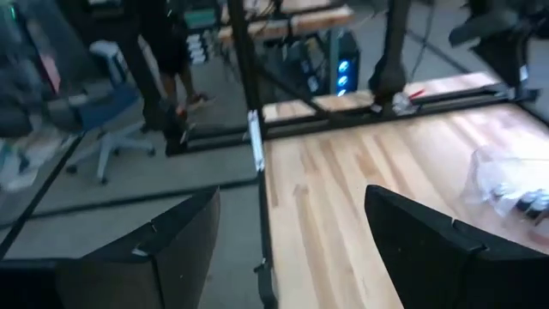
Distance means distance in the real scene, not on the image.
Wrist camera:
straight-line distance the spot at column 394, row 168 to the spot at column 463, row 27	16 inches
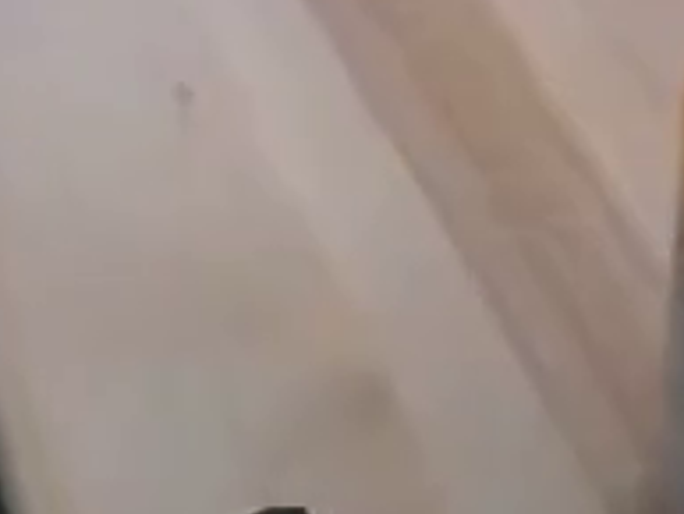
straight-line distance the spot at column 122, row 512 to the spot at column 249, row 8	4 inches
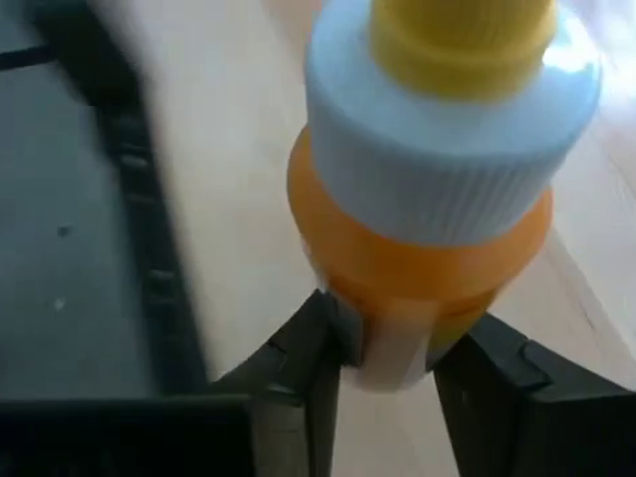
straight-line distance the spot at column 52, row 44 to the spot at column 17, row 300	3 inches
